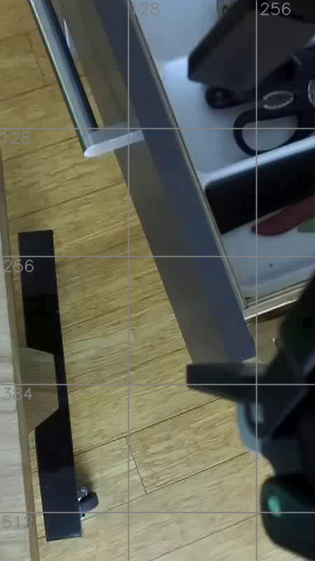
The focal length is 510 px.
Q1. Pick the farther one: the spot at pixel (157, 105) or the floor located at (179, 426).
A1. The floor located at (179, 426) lies farther out.

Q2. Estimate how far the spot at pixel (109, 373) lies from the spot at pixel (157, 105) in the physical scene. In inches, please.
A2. 35.8 inches or so.

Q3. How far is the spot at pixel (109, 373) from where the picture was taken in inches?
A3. Estimated at 46.3 inches.

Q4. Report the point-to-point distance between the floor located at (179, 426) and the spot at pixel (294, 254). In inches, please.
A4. That's roughly 32.5 inches.

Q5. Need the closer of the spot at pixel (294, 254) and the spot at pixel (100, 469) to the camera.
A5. It looks like the spot at pixel (294, 254) is nearer.

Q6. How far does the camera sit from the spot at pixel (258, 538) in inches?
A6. Roughly 45.8 inches from the viewpoint.

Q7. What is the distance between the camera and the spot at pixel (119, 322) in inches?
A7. That's 47.0 inches.

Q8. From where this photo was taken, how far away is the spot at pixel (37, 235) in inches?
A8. Depth: 44.7 inches.

